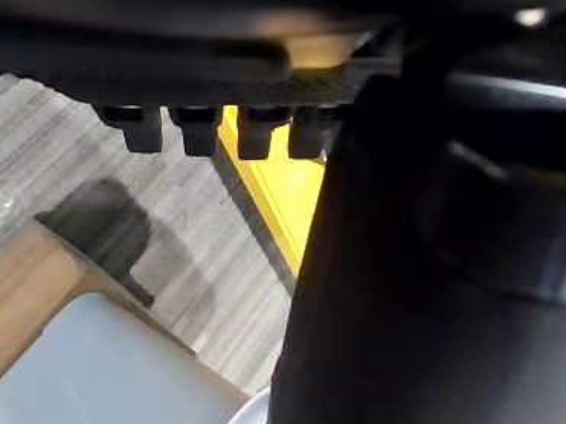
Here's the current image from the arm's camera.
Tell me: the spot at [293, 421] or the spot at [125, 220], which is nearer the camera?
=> spot at [293, 421]
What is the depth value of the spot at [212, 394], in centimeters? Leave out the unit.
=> 41.3
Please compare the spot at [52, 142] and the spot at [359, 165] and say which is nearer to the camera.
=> spot at [359, 165]
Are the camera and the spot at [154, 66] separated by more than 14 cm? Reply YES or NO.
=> NO.
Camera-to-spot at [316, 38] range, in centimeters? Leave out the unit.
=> 5.6
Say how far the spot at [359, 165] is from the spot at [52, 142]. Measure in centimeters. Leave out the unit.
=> 71.7
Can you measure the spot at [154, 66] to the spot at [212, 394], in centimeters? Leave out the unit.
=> 40.1
